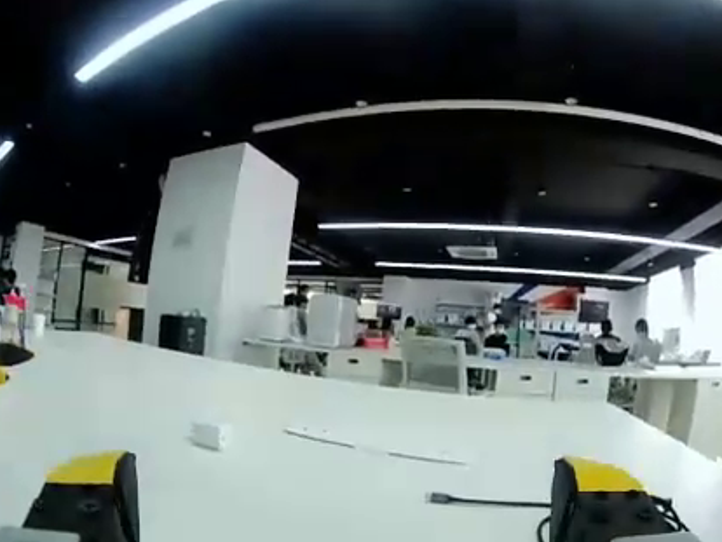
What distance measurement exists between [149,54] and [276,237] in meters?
2.262

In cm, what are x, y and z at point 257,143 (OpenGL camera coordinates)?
(-106.0, 134.5, -358.3)

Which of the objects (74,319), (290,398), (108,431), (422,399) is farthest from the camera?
(74,319)

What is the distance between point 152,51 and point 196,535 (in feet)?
10.037

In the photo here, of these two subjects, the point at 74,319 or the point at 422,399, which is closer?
the point at 422,399

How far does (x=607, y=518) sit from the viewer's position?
0.197ft

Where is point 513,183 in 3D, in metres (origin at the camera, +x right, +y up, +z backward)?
(1.736, 1.016, -3.879)

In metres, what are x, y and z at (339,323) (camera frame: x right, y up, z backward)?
(-0.159, -0.385, -2.698)

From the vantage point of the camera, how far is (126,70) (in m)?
2.245

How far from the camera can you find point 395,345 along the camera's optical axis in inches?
131.32

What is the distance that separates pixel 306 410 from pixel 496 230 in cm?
484.4

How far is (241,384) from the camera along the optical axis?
90.9 centimetres

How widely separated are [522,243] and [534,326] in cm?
143.1

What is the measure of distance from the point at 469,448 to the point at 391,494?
0.224 metres

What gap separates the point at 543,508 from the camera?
0.299m

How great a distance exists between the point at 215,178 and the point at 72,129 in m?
1.866

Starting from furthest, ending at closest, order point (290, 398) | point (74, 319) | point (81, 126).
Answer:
point (74, 319) → point (81, 126) → point (290, 398)

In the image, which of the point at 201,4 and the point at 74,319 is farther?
the point at 74,319

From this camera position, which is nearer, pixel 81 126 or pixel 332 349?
pixel 332 349

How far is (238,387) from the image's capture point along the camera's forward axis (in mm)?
849

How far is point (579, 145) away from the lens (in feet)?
9.530

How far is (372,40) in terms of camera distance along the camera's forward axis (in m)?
2.177

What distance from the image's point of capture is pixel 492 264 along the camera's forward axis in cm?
544.7
